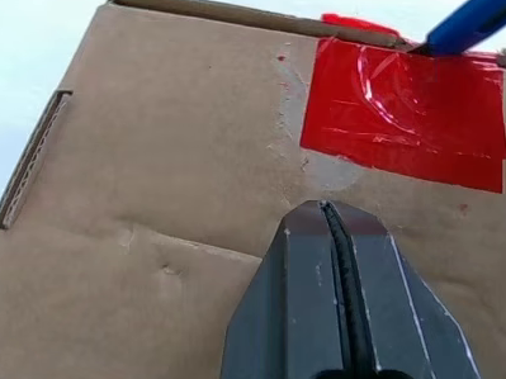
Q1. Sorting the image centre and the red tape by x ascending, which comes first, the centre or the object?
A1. The centre

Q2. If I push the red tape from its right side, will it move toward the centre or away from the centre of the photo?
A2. Toward the centre

